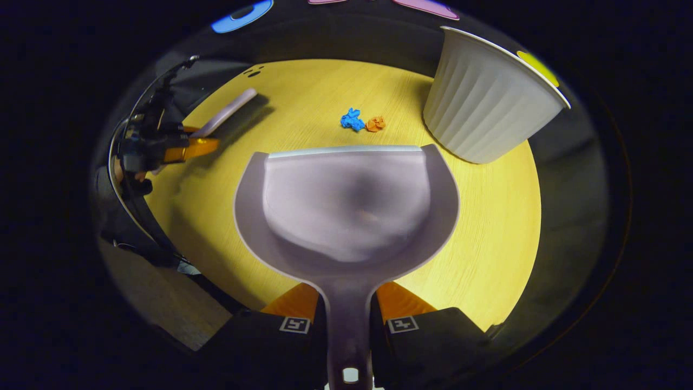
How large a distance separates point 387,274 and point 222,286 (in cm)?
26.7

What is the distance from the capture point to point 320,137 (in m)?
0.280

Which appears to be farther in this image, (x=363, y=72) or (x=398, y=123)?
(x=363, y=72)

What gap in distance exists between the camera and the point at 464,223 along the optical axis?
0.717ft

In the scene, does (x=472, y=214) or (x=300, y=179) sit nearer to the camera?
(x=300, y=179)

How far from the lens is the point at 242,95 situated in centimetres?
21.8

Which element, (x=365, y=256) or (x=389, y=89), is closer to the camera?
(x=365, y=256)

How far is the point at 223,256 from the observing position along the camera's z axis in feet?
0.699

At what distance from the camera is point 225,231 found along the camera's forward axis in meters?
0.227

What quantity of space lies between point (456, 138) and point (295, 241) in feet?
0.921

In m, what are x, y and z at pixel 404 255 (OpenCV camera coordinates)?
(0.051, 0.056, 0.140)

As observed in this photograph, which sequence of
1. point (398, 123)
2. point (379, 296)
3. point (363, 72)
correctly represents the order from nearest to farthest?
point (379, 296) → point (398, 123) → point (363, 72)

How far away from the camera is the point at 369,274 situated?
0.413 ft

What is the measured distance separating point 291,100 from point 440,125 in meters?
0.322

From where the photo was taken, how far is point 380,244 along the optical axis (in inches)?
6.13

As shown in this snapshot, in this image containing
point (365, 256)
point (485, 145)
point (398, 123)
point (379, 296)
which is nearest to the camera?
point (379, 296)

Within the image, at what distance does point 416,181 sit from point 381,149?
0.053 meters

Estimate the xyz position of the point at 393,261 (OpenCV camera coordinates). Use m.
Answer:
(0.040, 0.062, 0.139)

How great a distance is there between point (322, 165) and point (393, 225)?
101 millimetres

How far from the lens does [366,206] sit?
170 millimetres

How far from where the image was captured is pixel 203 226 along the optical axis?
0.230m

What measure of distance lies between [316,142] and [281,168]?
0.119 meters

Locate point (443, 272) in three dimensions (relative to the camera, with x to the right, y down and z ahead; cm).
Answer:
(13.5, 11.8, 19.7)
